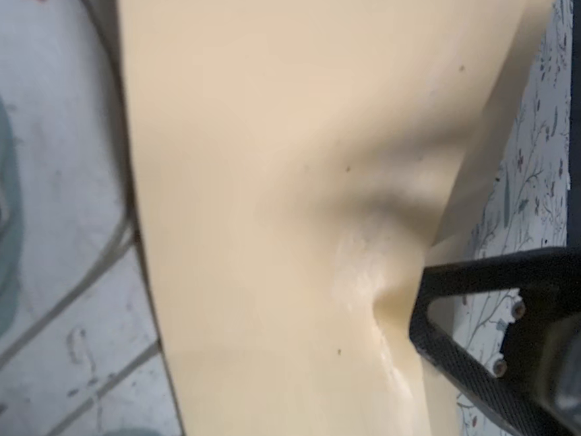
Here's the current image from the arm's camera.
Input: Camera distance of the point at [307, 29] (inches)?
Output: The point at [307, 29] sits about 3.5 in away.
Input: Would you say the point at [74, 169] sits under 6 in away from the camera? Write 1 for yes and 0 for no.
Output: 1
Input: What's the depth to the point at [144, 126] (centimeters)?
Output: Its depth is about 7.4 cm.
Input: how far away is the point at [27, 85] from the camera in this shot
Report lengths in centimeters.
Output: Looks like 6.1 cm.
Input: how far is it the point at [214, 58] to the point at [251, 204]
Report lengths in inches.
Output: Roughly 1.0 in in a straight line.
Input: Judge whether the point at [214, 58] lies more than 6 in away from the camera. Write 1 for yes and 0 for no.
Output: 0
